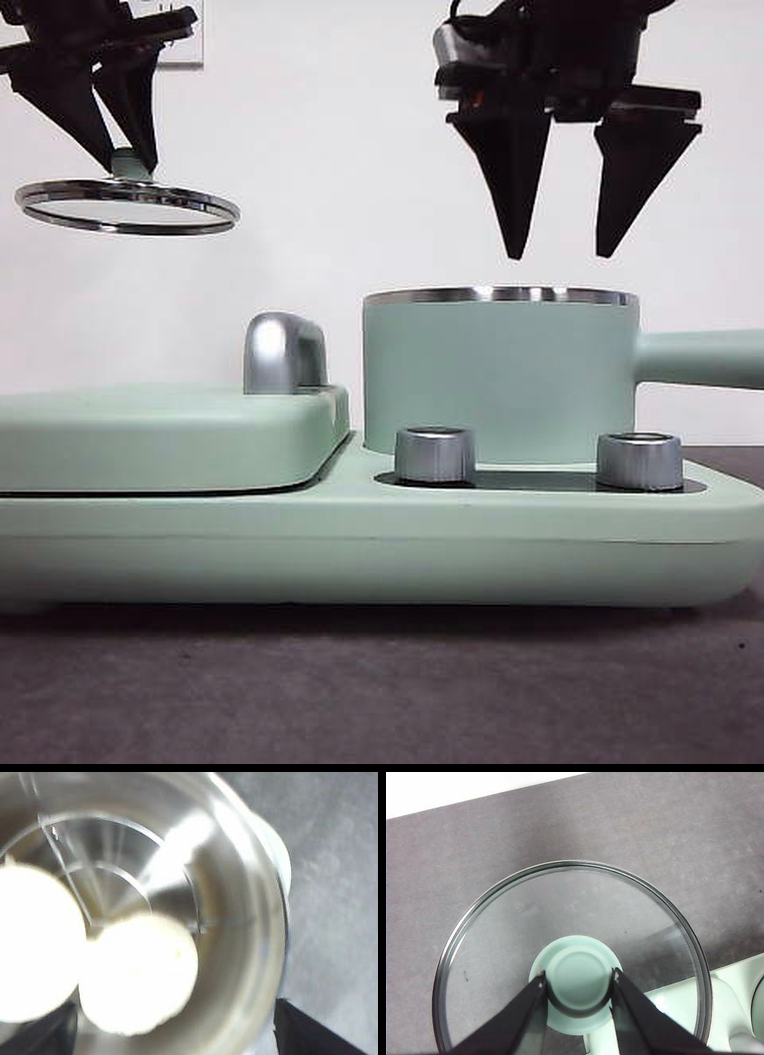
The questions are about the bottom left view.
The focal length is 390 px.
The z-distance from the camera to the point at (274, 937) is 15.3 cm.
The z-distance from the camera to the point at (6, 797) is 15.6 cm.
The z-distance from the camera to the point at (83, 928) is 16.9 cm.
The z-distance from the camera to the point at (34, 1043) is 9.2 cm.
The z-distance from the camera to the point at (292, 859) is 29.0 cm.
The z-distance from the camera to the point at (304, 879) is 29.3 cm.
